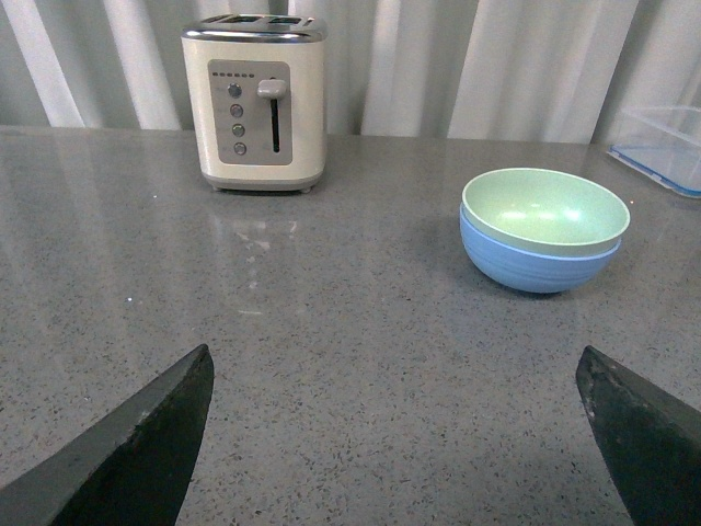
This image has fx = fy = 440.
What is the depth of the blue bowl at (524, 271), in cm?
33.8
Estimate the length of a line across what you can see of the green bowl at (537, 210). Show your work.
Physical span ≈ 12.9 cm
Opposite edges: (463, 198), (627, 225)
Span in the image = √((627 - 463)² + (225 - 198)²) = 166 px
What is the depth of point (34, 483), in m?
0.060
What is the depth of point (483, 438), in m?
0.252
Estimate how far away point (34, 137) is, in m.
0.715
